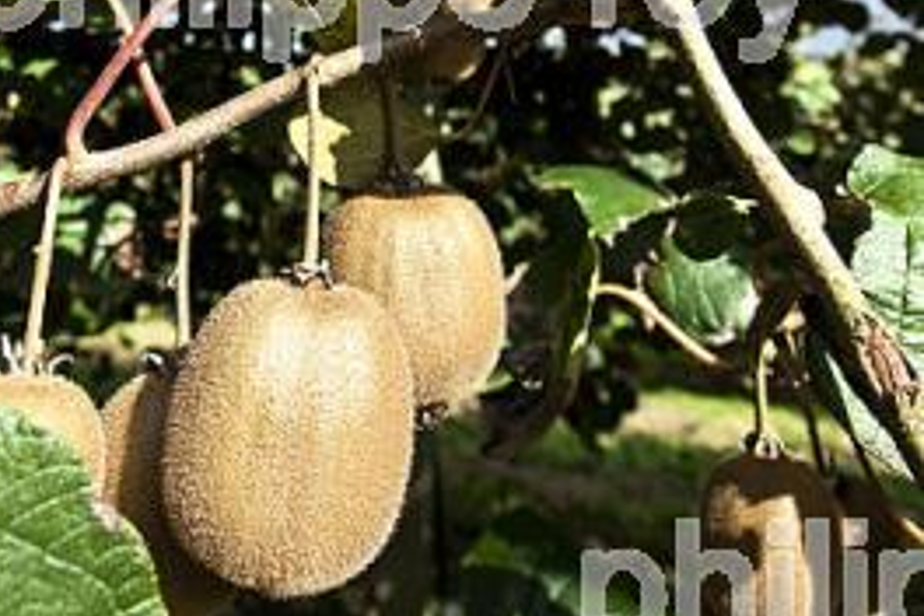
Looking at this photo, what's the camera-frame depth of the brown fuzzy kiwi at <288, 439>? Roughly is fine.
Looking through the camera, the brown fuzzy kiwi at <288, 439> is about 22 inches away.

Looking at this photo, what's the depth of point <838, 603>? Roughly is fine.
Looking through the camera, point <838, 603> is about 28 inches away.

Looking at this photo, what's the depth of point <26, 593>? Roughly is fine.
Looking through the camera, point <26, 593> is about 19 inches away.

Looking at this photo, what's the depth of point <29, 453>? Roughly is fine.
Looking through the camera, point <29, 453> is about 20 inches away.

